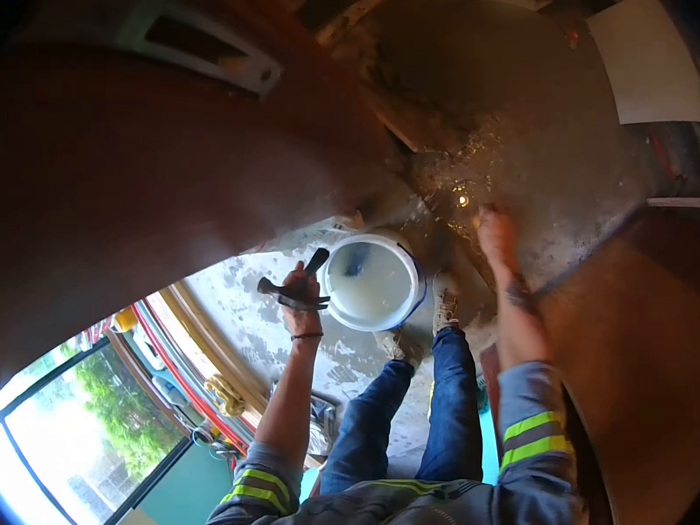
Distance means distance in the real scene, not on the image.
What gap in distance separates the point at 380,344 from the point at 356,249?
0.469 metres

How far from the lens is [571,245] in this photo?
33.12 inches

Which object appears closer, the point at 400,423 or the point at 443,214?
the point at 443,214

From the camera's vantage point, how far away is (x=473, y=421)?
1.540 ft

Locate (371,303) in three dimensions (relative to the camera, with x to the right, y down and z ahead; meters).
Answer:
(0.068, 0.129, 0.846)

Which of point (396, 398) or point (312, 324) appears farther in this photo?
point (396, 398)

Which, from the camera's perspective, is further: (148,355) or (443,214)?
(148,355)

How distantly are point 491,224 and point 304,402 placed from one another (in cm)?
48.5

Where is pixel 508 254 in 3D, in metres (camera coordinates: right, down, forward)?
(0.308, -0.017, 0.458)

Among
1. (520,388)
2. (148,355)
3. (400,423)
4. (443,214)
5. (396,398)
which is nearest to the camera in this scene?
(520,388)

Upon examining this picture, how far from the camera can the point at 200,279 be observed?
4.355ft

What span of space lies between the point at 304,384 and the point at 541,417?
382mm

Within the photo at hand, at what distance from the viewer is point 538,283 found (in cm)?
94.8

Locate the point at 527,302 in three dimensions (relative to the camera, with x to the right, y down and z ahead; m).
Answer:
(0.293, 0.064, 0.372)

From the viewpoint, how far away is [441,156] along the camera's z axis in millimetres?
915

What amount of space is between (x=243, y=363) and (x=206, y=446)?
1.007 m

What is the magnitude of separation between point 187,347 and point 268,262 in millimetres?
827

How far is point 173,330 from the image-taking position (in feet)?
4.436

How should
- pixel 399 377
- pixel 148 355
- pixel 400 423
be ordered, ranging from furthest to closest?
pixel 148 355 > pixel 400 423 > pixel 399 377

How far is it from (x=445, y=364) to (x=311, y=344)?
41.3 centimetres

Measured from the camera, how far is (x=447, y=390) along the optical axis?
1.826 feet

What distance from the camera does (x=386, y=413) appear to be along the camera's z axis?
0.665m

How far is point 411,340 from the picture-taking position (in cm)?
104.4
